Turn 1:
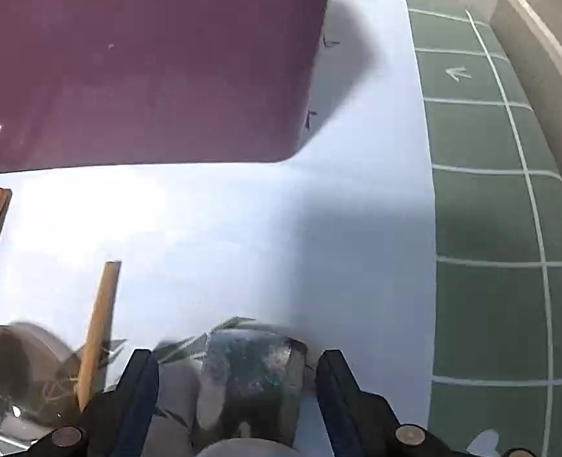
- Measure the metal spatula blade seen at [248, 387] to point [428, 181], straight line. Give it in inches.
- About 4.6 in.
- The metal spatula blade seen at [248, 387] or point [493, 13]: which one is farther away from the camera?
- Point [493, 13].
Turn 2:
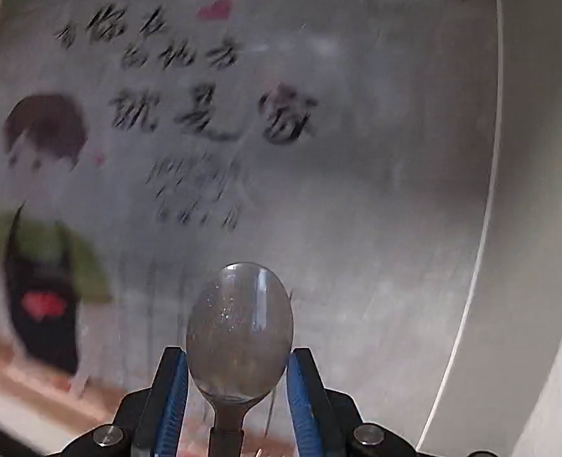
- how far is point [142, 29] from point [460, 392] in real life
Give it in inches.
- About 19.6 in.
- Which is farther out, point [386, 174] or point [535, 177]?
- Point [386, 174].
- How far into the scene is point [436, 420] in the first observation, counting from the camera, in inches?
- About 4.6 in.
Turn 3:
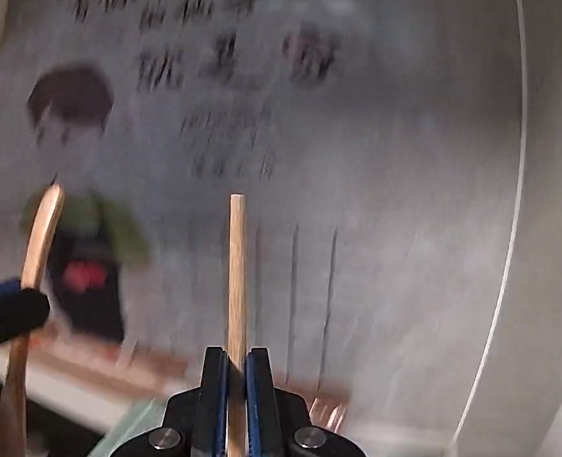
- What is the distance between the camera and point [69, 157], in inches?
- About 18.6 in.
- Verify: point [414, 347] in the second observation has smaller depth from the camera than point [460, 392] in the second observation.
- No.
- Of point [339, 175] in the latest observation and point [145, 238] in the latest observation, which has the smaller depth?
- Point [339, 175] in the latest observation.
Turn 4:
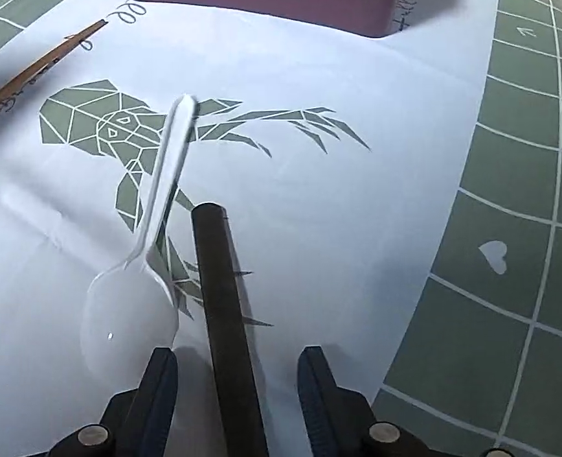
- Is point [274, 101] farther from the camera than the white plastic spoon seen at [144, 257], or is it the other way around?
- Point [274, 101].
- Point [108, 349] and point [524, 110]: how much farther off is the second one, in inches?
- About 2.5 in.
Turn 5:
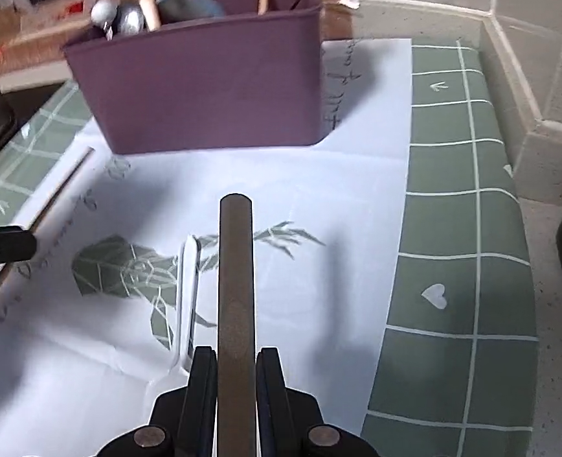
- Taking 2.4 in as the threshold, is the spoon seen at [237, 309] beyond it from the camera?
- Yes.
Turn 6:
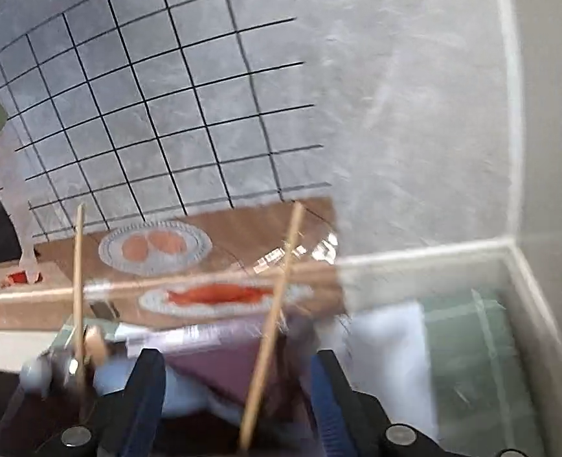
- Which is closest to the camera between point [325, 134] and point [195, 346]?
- Point [195, 346].
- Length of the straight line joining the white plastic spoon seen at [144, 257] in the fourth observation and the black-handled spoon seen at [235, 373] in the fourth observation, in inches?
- About 2.1 in.
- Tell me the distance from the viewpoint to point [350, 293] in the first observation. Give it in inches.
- About 5.5 in.
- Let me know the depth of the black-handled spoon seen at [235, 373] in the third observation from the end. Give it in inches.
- About 4.6 in.
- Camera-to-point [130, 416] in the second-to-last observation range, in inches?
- About 6.9 in.
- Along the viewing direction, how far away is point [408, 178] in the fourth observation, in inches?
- About 6.5 in.
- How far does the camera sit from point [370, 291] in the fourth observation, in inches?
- About 5.5 in.
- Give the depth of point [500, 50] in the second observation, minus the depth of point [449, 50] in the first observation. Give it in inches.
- 3.8 in.
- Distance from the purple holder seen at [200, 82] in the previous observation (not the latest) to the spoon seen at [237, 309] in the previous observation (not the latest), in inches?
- About 7.2 in.
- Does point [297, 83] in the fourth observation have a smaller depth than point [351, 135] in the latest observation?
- Yes.
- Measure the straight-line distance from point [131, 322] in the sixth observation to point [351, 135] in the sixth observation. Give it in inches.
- About 11.1 in.
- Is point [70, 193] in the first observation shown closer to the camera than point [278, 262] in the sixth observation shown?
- Yes.
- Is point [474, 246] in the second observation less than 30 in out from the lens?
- Yes.
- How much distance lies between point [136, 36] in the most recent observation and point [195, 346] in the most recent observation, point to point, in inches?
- About 8.3 in.
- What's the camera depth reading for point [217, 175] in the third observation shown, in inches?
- About 16.5 in.
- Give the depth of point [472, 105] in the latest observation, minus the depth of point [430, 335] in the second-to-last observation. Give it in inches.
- 2.3 in.
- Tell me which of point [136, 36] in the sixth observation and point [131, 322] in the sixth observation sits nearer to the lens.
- Point [136, 36] in the sixth observation.
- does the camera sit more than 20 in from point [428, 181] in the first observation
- No.
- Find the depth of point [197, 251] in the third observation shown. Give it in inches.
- About 17.9 in.
